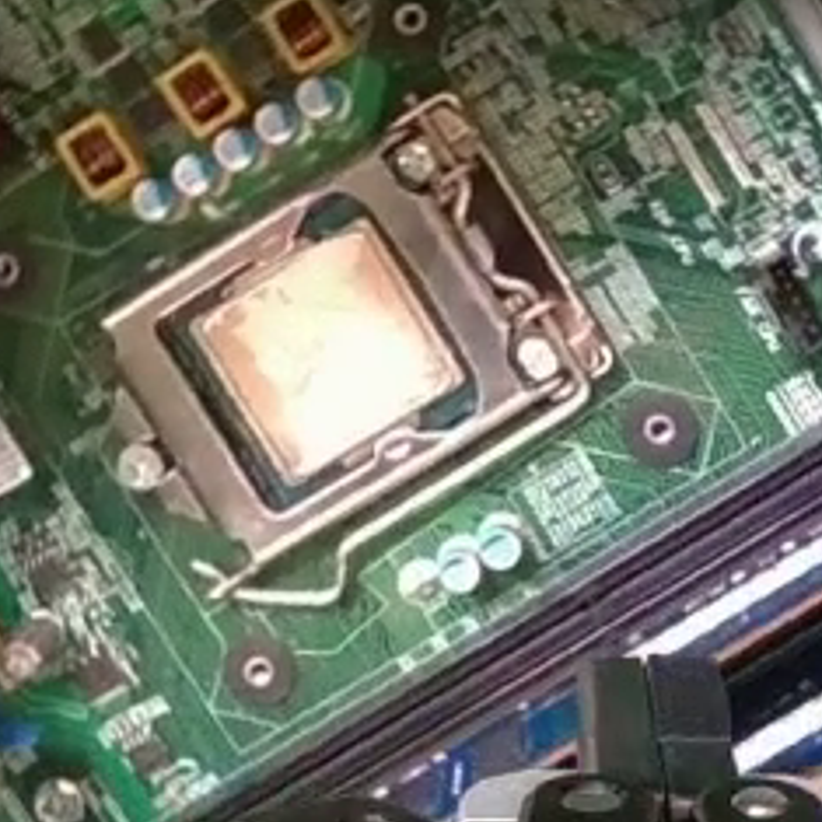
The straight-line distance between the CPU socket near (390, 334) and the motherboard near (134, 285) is 41 mm.
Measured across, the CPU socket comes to 67 mm.
